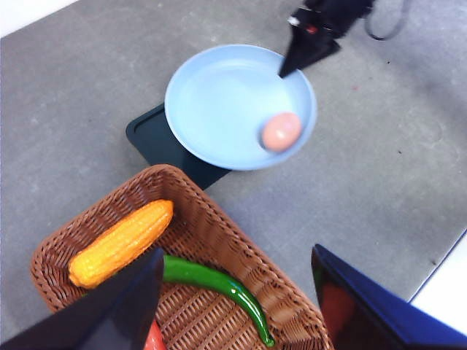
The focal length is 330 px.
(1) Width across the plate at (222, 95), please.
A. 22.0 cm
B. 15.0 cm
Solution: A.
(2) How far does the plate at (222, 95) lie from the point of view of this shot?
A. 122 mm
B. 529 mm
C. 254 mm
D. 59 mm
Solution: B.
